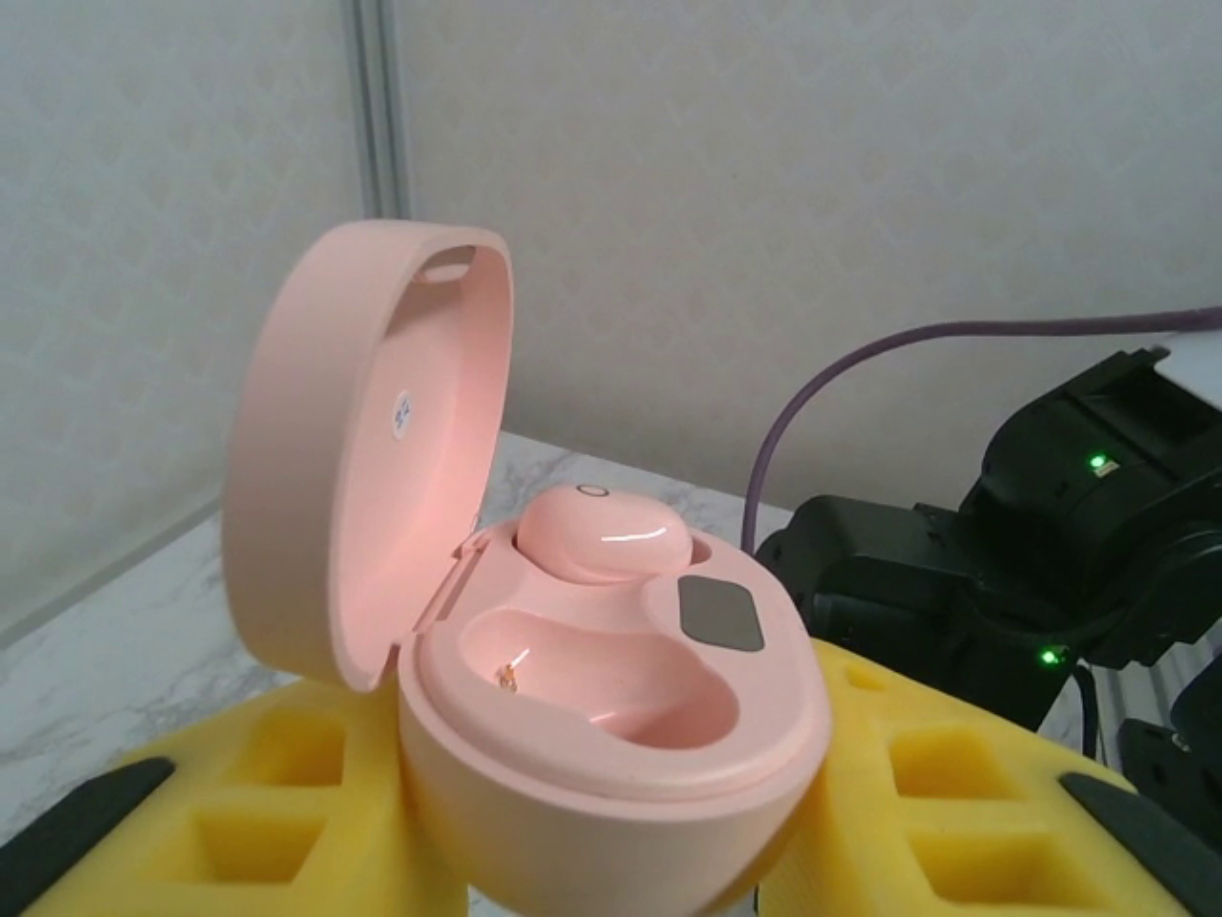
How much does the seated earbud seen at column 592, row 535 measure along its longest side, in metres? Roughly is fine.

roughly 0.02 m

Depth of the pink charging case seen at column 613, row 744 from the viewer, in metres? Roughly is fine.

roughly 0.05 m

Distance from the seated earbud seen at column 592, row 535 to the pink charging case seen at column 613, row 744, in metres? Roughly is fine.

roughly 0.03 m

